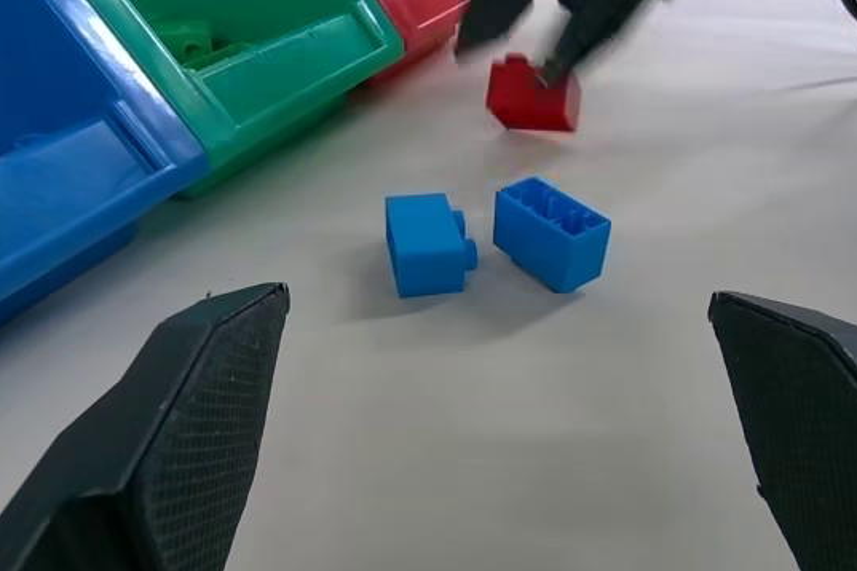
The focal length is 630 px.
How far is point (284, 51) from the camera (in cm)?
22.8
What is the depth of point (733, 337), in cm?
9.5
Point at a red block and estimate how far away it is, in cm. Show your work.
Pixel: (532, 94)
Edges: (488, 87), (578, 100)
Size in pixels = √((578 - 488)² + (100 - 87)²) = 91 px
Physical size ≈ 3.8 cm
Distance from the camera = focal length · physical size / size in pixels = 630 · 3.8 / 91 = 26.3 cm
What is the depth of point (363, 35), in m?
0.264
